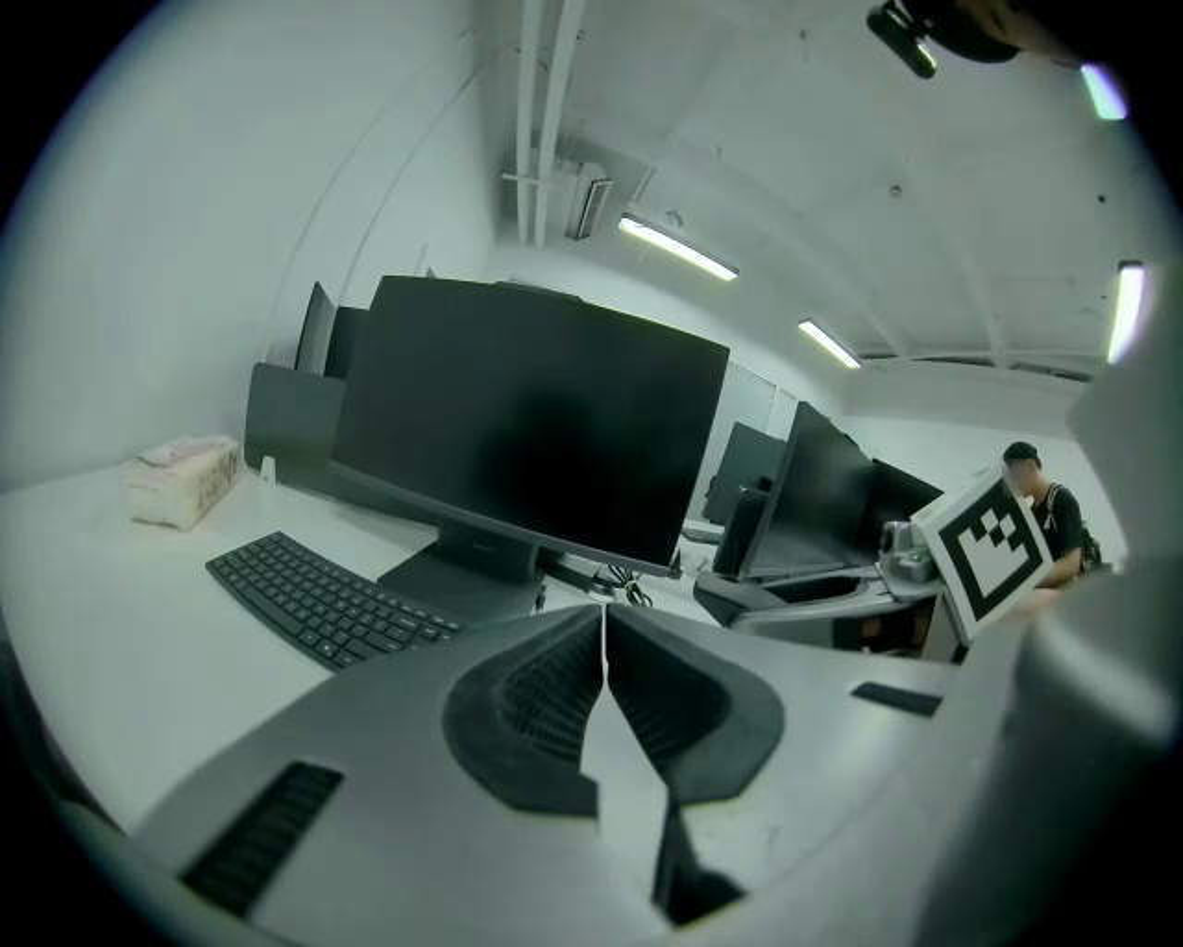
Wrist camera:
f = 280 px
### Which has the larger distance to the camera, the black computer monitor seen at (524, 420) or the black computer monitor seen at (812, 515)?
Farther: the black computer monitor seen at (812, 515)

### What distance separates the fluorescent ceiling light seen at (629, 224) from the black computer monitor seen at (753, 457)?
Somewhere around 2.243 metres.

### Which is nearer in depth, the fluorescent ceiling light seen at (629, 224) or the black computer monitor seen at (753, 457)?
I'd say the black computer monitor.

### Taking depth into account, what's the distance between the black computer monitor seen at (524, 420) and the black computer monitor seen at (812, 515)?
I get 0.578 metres.

